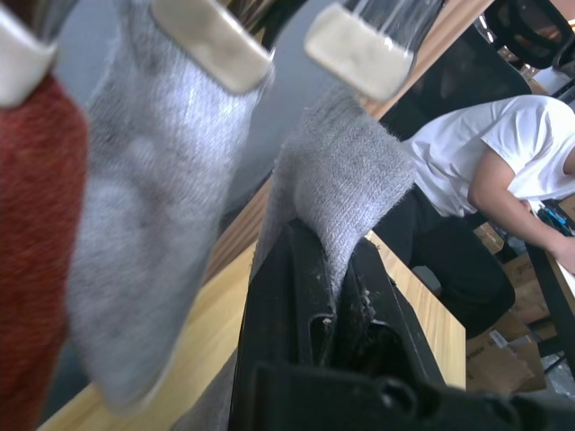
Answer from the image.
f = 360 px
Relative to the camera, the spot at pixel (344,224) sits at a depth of 2.8 inches.
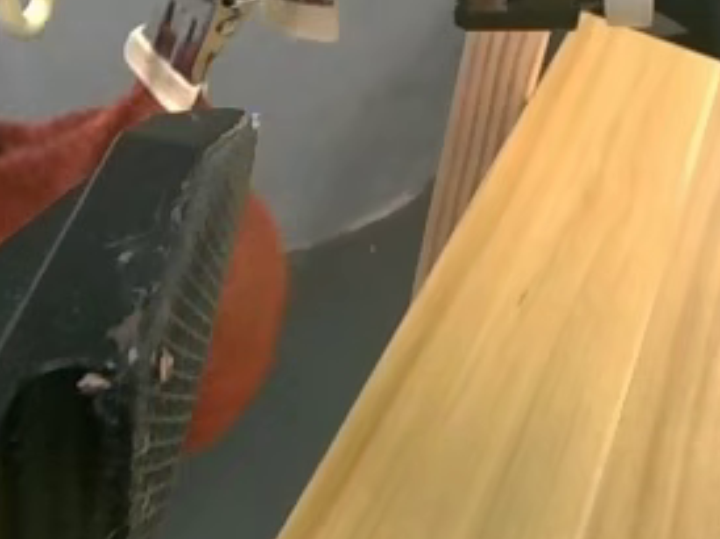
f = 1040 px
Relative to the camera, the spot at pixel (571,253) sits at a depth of 20.6 inches.
